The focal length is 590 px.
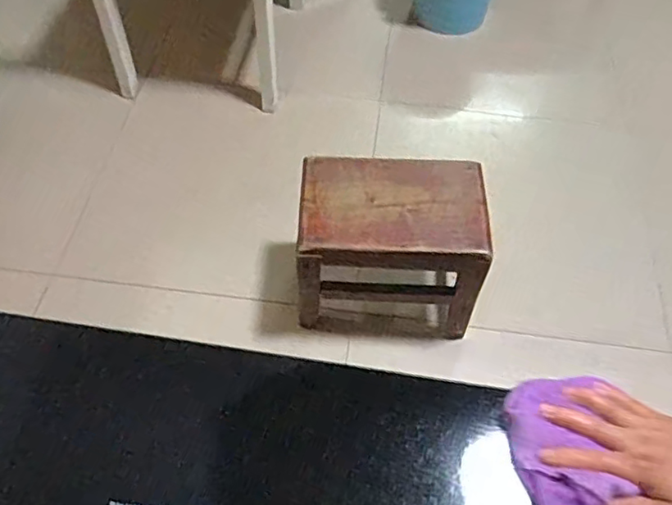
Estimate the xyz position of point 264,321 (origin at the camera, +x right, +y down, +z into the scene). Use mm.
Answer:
(-134, 130, 1100)

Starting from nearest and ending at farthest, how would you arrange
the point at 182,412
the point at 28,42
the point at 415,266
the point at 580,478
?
the point at 580,478 < the point at 182,412 < the point at 415,266 < the point at 28,42

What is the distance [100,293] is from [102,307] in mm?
32

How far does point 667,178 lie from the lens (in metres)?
1.41

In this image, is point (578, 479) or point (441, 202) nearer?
point (578, 479)

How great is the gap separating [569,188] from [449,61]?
541 mm

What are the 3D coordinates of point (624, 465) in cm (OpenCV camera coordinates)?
(25.4, 18.7, 51.8)

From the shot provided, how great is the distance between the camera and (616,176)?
1.45 m

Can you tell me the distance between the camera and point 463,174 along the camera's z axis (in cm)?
97.3

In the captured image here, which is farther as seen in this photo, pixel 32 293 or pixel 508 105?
pixel 508 105

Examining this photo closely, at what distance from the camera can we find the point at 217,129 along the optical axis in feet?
4.72

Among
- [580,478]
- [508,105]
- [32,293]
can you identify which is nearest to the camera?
[580,478]

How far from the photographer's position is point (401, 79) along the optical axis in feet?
5.74

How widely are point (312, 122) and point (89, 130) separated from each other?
0.54 metres

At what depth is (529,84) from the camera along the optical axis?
142.9cm

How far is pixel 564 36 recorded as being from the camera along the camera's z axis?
1813 mm

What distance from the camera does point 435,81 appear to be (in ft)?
5.75

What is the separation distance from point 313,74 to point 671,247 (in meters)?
1.05

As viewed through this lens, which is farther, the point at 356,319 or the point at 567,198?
the point at 567,198

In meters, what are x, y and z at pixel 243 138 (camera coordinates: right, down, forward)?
(-0.226, -0.280, 1.441)

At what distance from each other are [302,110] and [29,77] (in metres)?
0.64

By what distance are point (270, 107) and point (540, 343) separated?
2.675 ft

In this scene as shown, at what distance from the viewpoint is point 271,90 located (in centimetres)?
139.2
